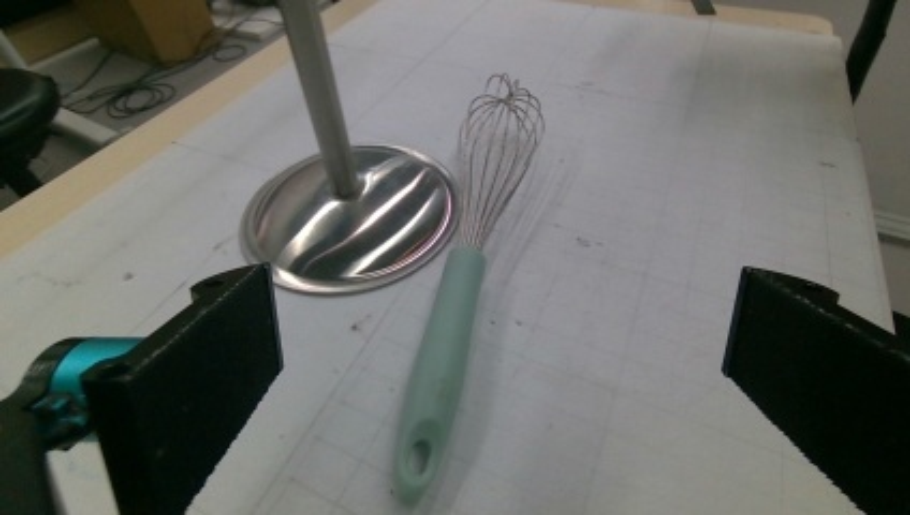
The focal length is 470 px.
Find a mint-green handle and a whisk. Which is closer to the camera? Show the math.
Mint-green handle: at (441, 361), depth ≈ 21.5 cm
Whisk: at (501, 134), depth ≈ 37.3 cm
Depths: 21.5 < 37.3
Answer: mint-green handle
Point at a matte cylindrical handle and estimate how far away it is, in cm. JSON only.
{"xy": [305, 31], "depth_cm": 22.8}
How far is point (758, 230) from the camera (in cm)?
29.1
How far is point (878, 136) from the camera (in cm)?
106.8
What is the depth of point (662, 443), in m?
0.207
